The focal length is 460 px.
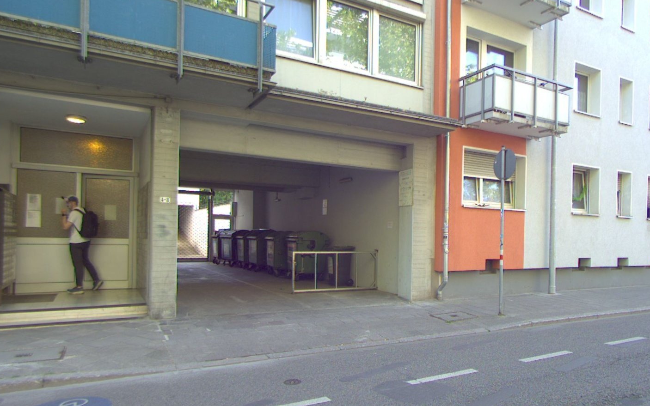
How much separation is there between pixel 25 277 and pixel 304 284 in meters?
5.82

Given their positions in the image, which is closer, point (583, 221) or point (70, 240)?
point (70, 240)

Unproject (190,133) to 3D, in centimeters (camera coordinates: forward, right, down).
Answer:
(855, -240, -120)

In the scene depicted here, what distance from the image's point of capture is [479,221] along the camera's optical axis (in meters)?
10.6

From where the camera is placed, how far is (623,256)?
1326 centimetres

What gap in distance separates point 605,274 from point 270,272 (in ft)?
34.0

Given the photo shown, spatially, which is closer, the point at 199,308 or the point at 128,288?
the point at 199,308

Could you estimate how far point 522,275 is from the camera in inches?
451

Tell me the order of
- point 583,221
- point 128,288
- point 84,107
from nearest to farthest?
point 84,107, point 128,288, point 583,221

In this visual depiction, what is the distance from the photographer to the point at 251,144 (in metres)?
9.04

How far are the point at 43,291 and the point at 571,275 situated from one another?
12.8 m

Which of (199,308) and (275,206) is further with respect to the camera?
(275,206)

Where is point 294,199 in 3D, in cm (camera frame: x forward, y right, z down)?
(1639, -105, -12)

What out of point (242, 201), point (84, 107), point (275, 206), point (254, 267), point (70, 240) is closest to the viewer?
point (84, 107)

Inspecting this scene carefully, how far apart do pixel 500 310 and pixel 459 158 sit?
3546mm

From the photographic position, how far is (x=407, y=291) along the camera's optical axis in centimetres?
985

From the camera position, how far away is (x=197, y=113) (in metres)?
8.55

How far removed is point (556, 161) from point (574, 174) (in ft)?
5.75

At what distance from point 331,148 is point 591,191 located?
27.0ft

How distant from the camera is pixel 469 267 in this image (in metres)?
10.6

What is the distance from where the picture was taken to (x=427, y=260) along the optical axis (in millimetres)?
10105

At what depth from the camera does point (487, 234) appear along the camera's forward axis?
35.1 ft

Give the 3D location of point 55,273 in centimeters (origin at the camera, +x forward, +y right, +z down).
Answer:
(923, -521, 133)
